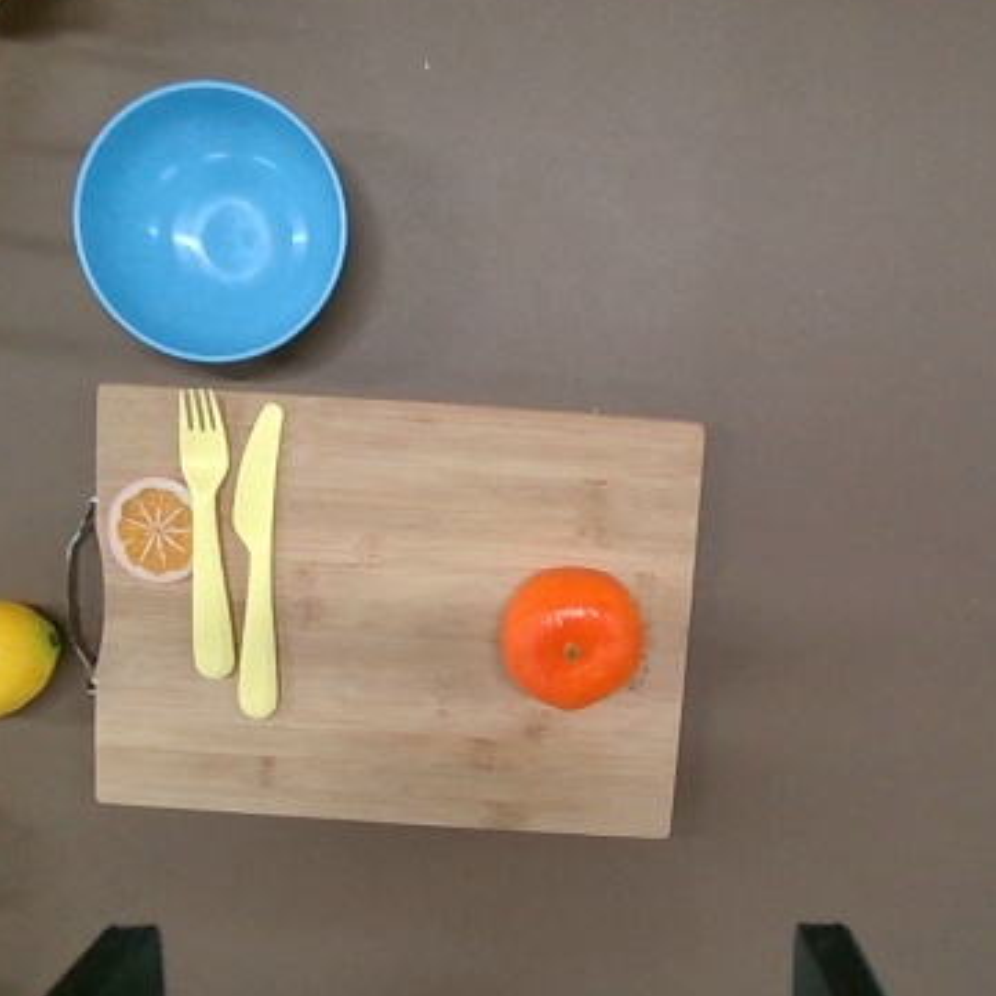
### In the real world, how wide is the orange seen at (575, 627)? Reply in plain English.
A grasp on the orange seen at (575, 627) requires a jaw opening of about 72 mm.

### The wooden cutting board is how far from the camera? Reply in plain English.
From the lens, the wooden cutting board is about 583 mm away.

